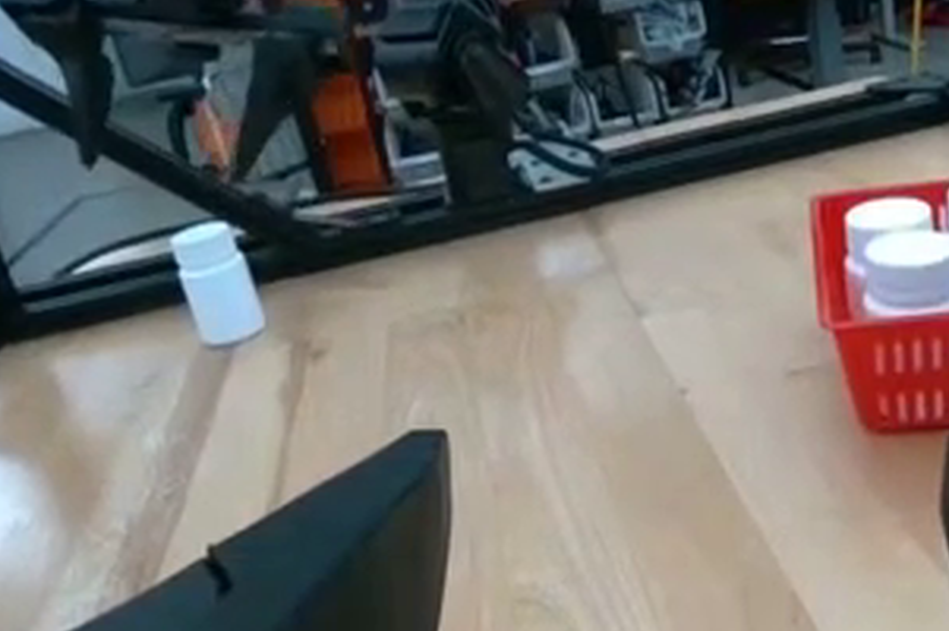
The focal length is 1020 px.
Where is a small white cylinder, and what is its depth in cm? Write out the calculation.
Pixel: (222, 294)
Opposite edges: (198, 225), (237, 341)
Size in pixels = √((237 - 198)² + (341 - 225)²) = 122 px
Actual size ≈ 7.6 cm
Distance from the camera = focal length × actual size / size in pixels = 1020 × 7.6 / 122 = 63.5 cm
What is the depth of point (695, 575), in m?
0.35
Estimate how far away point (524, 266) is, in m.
0.67
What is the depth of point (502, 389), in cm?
51.5
